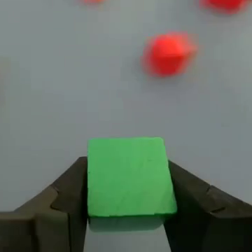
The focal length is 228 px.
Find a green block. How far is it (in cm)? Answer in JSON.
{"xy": [131, 177], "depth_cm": 8.3}
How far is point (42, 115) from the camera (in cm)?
17.7
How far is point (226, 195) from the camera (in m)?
0.068
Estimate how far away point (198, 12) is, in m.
0.336
